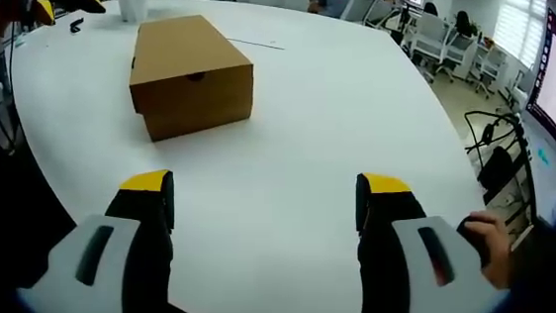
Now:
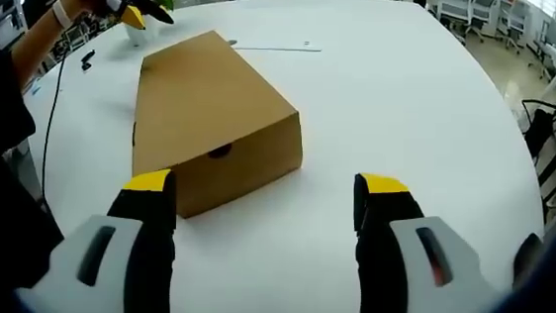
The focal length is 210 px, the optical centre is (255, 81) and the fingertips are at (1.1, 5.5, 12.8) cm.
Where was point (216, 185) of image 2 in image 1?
[182, 111]
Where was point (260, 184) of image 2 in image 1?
[217, 123]
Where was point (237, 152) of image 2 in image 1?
[205, 81]
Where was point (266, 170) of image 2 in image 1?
[225, 109]
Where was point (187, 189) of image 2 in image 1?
[160, 107]
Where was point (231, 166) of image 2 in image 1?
[197, 94]
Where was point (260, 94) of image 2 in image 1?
[229, 52]
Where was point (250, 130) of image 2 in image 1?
[219, 67]
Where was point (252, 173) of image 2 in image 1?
[214, 108]
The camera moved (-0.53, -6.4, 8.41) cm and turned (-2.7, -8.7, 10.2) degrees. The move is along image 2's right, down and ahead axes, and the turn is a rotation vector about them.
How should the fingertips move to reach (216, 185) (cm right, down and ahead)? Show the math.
Same point in image 1: (182, 111)
Lens distortion: too large to triangulate
Depth: about 17.9 cm
Right of the camera: about -3.8 cm
Down from the camera: about 9.9 cm
From the fingertips = (right, down, depth) - fingertips = (-3.8, 9.9, 17.9) - (1.1, 5.5, 12.8) = (-4.9, 4.4, 5.1) cm
If I closed now, would that point be between the fingertips? no
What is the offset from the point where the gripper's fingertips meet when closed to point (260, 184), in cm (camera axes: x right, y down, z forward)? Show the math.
Same point in image 1: (217, 123)
Lens distortion: too large to triangulate
Depth: about 21.2 cm
Right of the camera: about 0.5 cm
Down from the camera: about 11.4 cm
From the fingertips = (right, down, depth) - fingertips = (0.5, 11.4, 21.2) - (1.1, 5.5, 12.8) = (-0.6, 5.9, 8.4) cm
If I closed now, would that point be between the fingertips? no
